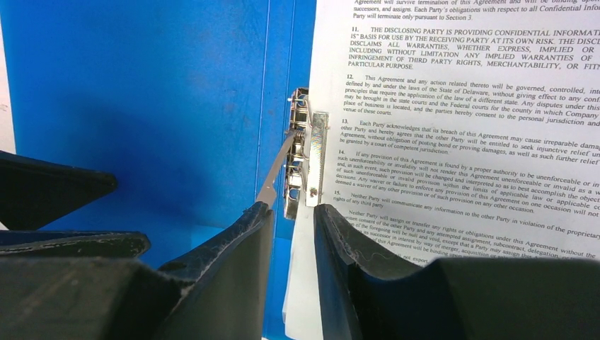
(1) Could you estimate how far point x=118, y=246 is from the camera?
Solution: 18.0 cm
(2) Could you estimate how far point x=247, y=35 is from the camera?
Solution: 22.3 cm
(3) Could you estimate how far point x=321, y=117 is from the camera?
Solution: 21.6 cm
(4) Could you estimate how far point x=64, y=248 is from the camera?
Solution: 15.8 cm
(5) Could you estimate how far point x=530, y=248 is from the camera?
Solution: 20.2 cm
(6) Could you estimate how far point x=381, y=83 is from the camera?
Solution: 20.5 cm
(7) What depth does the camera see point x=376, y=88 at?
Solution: 20.6 cm
